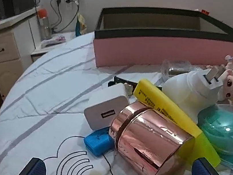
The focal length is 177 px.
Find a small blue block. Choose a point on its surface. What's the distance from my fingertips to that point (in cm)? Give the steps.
Where the fingertips would meet: at (116, 154), depth ≈ 13.1 cm
Small blue block: at (97, 142), depth ≈ 14.4 cm
Ahead = object depth - fingertip depth = 14.4 - 13.1 = 1.3 cm
Right of the fingertips ≈ -1.7 cm
Down from the fingertips ≈ -0.6 cm
Total distance = sqrt(ahead^2 + right^2 + down^2) = sqrt(1.3^2 + (-1.7)^2 + (-0.6)^2) = 2.2 cm
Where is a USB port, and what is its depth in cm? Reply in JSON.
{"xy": [106, 113], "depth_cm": 15.2}
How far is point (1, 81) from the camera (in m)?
1.04
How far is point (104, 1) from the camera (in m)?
1.21
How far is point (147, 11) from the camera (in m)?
0.41
